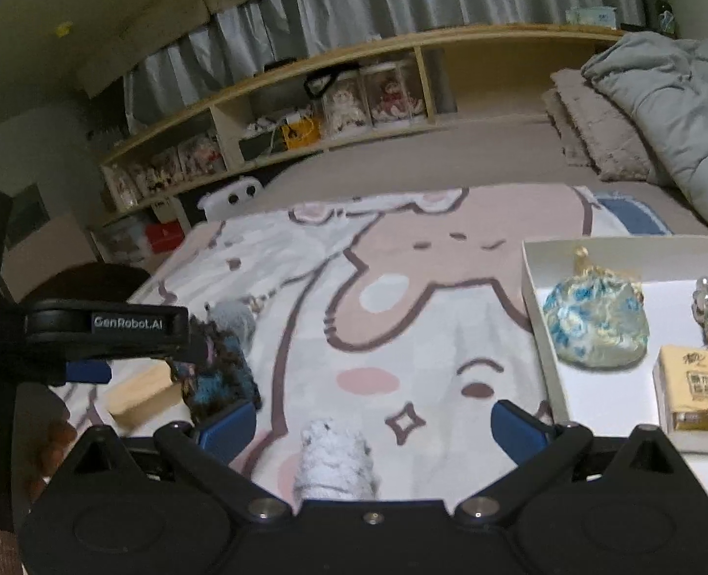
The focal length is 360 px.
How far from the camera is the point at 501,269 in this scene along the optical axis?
35.9cm

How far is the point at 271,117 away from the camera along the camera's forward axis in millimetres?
1250

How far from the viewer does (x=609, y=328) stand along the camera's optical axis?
0.212 metres

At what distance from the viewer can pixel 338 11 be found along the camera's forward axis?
1.067m

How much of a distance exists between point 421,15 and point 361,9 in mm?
220

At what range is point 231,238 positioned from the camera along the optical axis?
23.52 inches

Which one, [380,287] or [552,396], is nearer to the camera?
[552,396]

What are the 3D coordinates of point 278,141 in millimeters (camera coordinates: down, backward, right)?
(-510, -1178, -266)

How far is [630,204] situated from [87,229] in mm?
2081

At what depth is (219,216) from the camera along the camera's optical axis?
1080 mm

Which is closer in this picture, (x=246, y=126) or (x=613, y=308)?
(x=613, y=308)

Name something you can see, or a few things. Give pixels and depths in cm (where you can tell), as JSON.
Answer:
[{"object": "gold tissue pack", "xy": [696, 394]}, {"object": "grey duvet", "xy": [687, 101]}, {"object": "white tray", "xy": [535, 307]}, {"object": "blue flowered pouch", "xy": [594, 326], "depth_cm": 21.6}, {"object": "white fuzzy toy", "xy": [335, 458], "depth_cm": 18.3}]

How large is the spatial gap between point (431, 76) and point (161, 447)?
1344 millimetres

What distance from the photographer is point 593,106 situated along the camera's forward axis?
581 millimetres

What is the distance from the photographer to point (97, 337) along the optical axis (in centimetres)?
12.4

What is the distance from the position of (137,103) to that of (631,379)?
2042 millimetres

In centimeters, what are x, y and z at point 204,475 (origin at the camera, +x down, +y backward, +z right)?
(3.7, -6.2, -3.1)

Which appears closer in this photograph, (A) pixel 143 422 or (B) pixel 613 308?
(B) pixel 613 308
